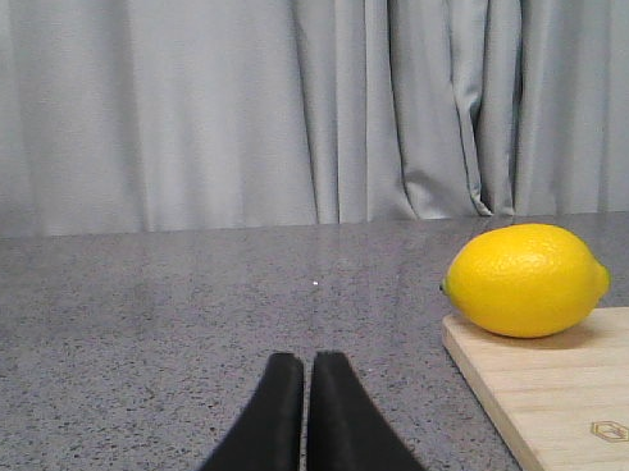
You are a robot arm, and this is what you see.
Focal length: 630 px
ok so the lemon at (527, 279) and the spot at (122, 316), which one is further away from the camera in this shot the spot at (122, 316)
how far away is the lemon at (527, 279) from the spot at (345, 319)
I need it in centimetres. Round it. ~15 centimetres
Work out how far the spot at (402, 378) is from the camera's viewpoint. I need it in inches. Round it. ~15 inches
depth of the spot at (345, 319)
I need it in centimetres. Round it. ~47 centimetres
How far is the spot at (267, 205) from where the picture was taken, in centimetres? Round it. ~73 centimetres
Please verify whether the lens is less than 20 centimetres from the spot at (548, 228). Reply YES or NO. NO
